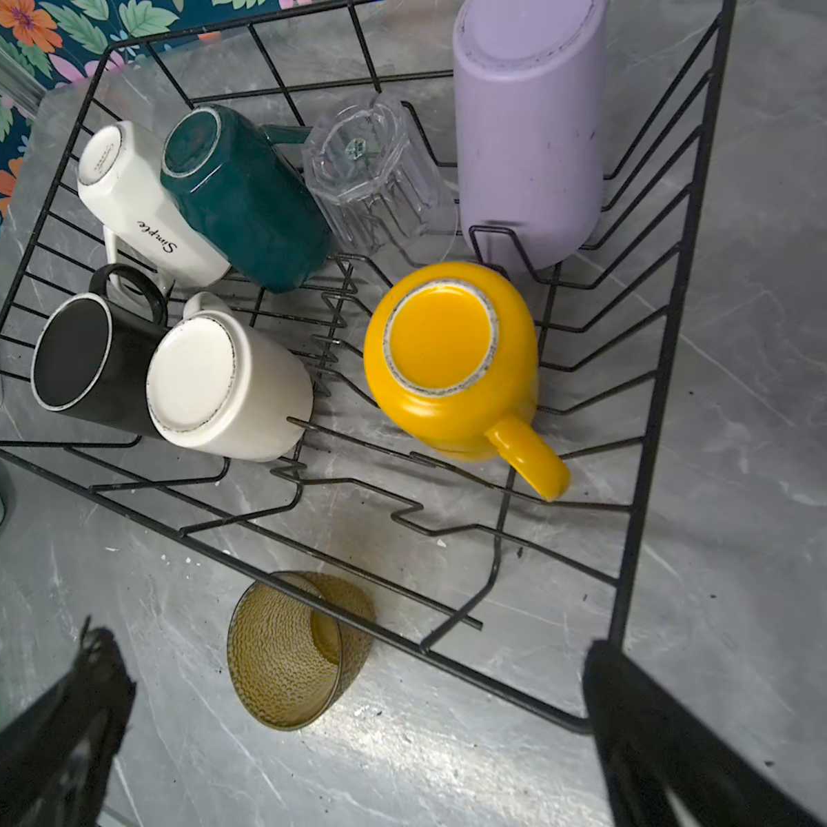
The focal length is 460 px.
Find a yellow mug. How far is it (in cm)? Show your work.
Location: (451, 334)
Endpoints: (381, 408), (536, 372)
Size in the image = sqrt((536 - 381)**2 + (408 - 372)**2) = 159 px
Actual size ~ 6.8 cm
Distance = focal length * actual size / size in the image = 460 * 6.8 / 159 = 19.7 cm
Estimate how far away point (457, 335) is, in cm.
20.1
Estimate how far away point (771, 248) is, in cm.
26.9
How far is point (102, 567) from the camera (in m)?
0.419
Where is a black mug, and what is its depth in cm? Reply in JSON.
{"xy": [97, 342], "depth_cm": 30.6}
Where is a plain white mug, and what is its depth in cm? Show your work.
Location: (226, 380)
Endpoints: (159, 347), (299, 438)
Size in the image = sqrt((299 - 159)**2 + (438 - 347)**2) = 167 px
Actual size ~ 10.8 cm
Distance = focal length * actual size / size in the image = 460 * 10.8 / 167 = 29.7 cm
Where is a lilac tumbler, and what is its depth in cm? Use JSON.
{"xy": [529, 47], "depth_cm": 18.6}
